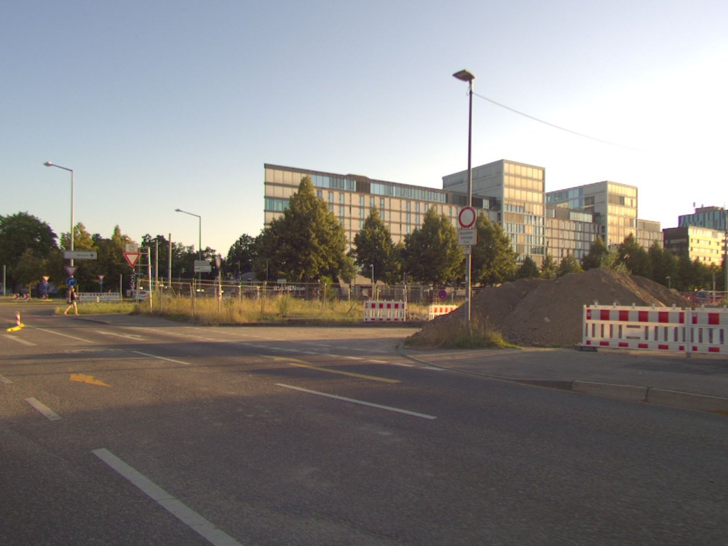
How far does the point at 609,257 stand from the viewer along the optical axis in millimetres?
74304

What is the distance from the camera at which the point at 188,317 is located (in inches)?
923

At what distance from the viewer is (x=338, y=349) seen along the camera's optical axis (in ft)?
45.6

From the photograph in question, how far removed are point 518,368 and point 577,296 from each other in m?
7.39

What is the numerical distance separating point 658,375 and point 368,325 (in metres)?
16.9

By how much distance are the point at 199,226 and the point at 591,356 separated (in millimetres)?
50653

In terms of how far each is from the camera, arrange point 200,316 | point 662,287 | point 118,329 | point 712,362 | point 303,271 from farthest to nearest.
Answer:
1. point 303,271
2. point 200,316
3. point 118,329
4. point 662,287
5. point 712,362

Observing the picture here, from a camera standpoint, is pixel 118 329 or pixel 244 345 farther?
pixel 118 329

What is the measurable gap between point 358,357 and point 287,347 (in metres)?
2.97

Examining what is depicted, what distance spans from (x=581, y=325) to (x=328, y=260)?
1765 inches

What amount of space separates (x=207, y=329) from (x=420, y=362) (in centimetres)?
1298

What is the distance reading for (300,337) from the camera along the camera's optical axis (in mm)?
17735

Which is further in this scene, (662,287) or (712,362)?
(662,287)

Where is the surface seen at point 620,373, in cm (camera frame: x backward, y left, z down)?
(-824, -415, 158)

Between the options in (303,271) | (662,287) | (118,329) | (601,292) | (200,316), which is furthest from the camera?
(303,271)

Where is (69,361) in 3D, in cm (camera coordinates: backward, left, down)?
(-1015, 604, 176)

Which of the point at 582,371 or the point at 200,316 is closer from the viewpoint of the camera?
the point at 582,371

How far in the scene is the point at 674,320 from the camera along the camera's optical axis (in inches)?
452

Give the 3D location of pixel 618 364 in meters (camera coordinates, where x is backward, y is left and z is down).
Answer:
(-9.42, -4.71, 1.65)

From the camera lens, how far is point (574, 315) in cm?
1511

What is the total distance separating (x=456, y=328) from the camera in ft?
53.0

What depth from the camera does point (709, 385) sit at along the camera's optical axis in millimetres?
7041

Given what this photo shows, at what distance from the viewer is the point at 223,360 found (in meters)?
10.7
